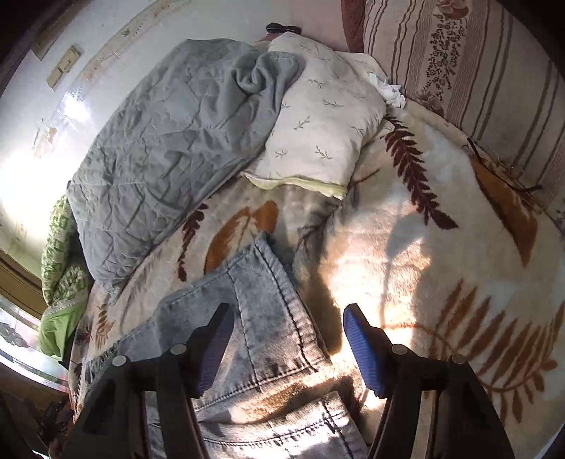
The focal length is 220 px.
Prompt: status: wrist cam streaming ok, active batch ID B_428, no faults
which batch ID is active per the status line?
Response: The active batch ID is B_428.

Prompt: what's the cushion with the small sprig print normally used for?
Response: resting your head on

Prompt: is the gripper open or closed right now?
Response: The gripper is open.

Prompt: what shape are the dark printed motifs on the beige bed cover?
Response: leaf or fern shaped

Prompt: the surface at (x=292, y=179) vs the spot located at (x=268, y=300), which is further away
Response: surface at (x=292, y=179)

